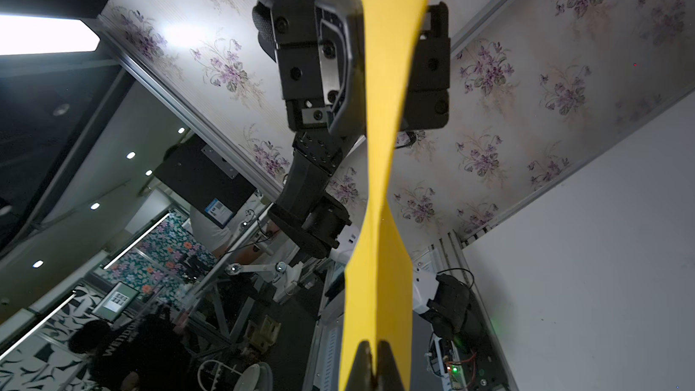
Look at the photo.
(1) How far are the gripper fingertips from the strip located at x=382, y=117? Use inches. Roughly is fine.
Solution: 3
